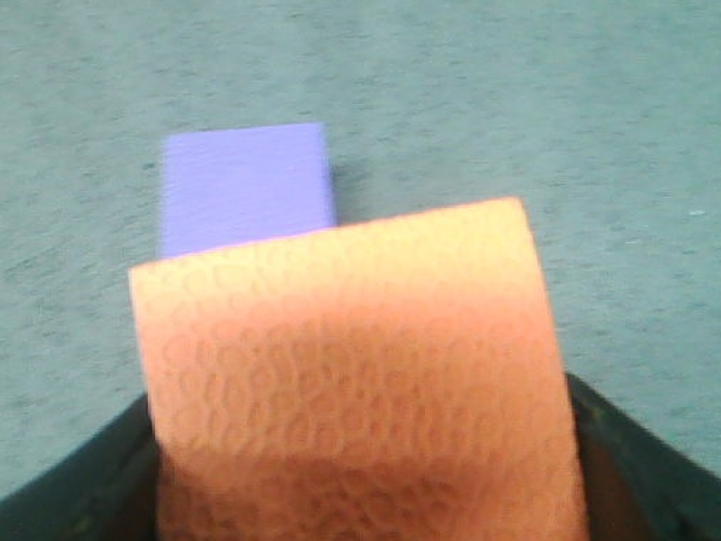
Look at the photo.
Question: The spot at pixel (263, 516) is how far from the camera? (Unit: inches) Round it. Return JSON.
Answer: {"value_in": 3}

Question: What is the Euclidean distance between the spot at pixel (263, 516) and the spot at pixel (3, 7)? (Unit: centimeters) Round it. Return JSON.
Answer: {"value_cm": 40}

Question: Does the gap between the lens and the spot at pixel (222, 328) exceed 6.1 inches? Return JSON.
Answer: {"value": false}

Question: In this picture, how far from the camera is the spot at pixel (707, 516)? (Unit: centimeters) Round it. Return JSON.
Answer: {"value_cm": 7}

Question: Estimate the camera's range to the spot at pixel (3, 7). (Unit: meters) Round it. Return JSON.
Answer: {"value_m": 0.39}

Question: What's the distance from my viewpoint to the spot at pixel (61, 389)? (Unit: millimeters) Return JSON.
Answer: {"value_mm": 282}

